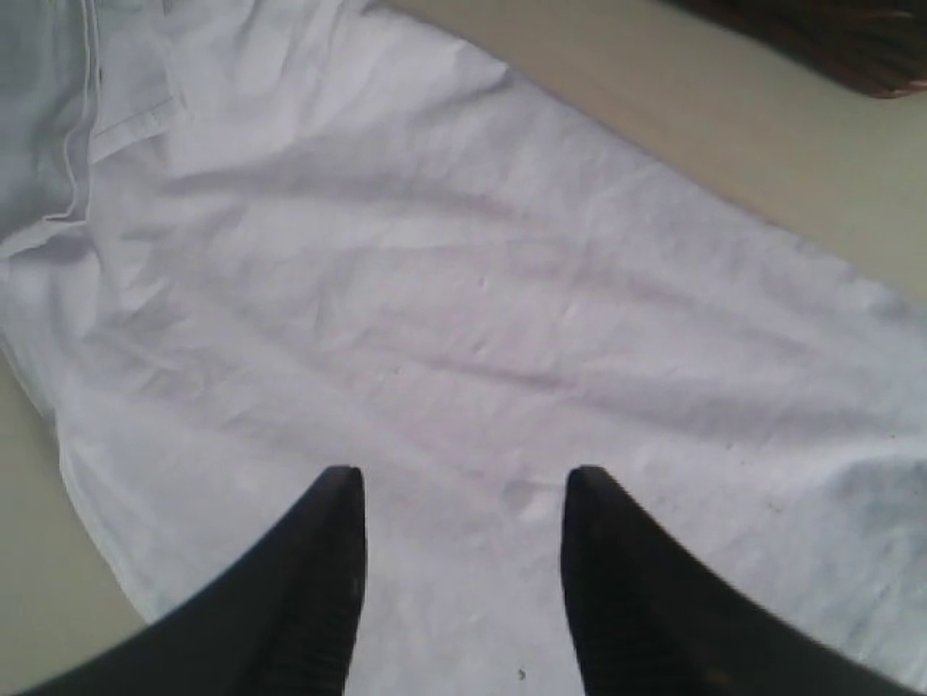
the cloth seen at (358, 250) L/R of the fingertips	Left
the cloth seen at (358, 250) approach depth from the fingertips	198 mm
